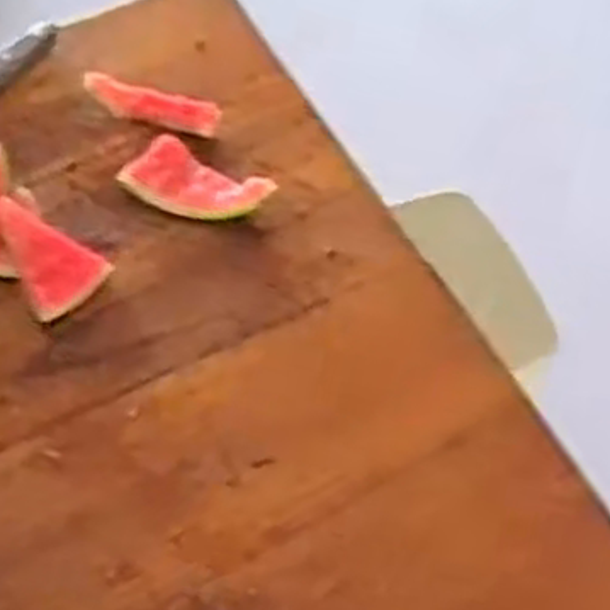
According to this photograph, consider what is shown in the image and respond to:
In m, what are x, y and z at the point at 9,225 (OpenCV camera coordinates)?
(-0.230, -0.062, 0.895)

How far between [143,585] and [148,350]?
18.6cm

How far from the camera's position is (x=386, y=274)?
2.998ft

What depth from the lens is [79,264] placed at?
898 millimetres

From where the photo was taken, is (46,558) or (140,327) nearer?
(46,558)

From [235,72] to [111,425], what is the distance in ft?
1.138

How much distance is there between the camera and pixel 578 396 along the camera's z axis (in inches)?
112.39

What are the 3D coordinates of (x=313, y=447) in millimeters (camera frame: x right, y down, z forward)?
(6, 103, 833)

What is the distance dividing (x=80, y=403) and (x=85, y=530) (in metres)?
0.105

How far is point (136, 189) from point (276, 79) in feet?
0.554

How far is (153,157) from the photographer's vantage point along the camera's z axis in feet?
3.126

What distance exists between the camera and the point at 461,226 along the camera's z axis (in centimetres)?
123.5

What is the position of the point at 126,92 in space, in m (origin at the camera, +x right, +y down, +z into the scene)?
(-0.153, -0.180, 0.997)

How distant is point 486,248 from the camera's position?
1.219 meters

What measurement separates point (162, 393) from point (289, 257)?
0.509 ft

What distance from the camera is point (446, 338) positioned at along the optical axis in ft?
2.877

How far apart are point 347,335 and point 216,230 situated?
5.87 inches

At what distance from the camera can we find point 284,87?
40.30 inches

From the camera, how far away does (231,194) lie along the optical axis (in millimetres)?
944
